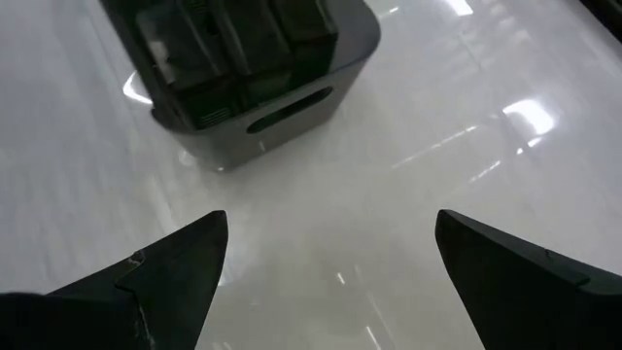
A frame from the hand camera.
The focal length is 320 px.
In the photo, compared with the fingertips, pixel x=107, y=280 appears lower.
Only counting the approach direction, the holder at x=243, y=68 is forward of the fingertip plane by 7 centimeters.
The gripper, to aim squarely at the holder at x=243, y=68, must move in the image up.
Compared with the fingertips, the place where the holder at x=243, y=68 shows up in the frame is higher.
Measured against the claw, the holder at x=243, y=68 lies left.
